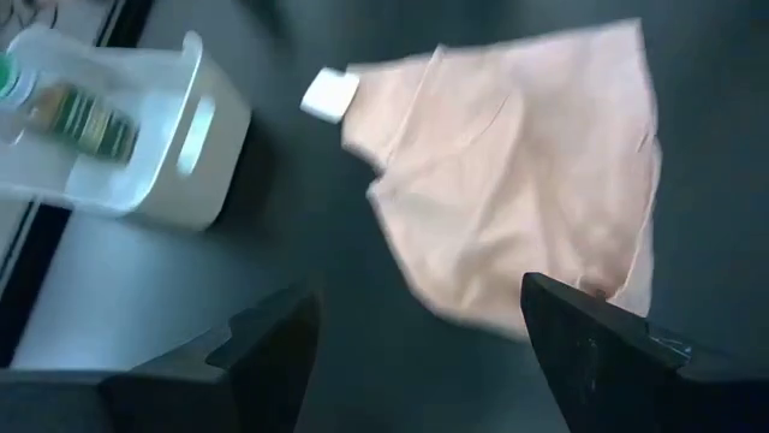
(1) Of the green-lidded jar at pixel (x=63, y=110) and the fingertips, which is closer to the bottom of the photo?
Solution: the fingertips
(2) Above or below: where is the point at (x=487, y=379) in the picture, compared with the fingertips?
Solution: below
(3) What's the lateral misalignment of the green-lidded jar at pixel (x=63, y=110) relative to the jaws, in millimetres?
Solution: left by 265 millimetres
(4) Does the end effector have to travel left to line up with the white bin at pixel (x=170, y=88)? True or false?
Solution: true
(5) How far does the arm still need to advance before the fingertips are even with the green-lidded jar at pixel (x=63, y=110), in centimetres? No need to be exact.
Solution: roughly 22 centimetres
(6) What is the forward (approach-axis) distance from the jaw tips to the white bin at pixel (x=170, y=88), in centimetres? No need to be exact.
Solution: roughly 28 centimetres
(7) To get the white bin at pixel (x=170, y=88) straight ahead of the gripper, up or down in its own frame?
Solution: up
